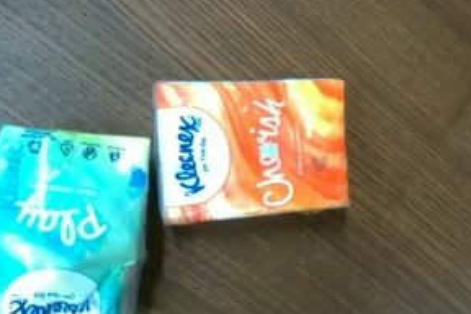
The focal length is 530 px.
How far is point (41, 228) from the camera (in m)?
0.17
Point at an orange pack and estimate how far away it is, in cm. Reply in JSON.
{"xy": [251, 146], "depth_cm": 19.7}
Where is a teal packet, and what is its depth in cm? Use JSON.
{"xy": [69, 175], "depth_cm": 17.4}
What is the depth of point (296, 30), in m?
0.23
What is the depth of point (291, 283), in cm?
23.2
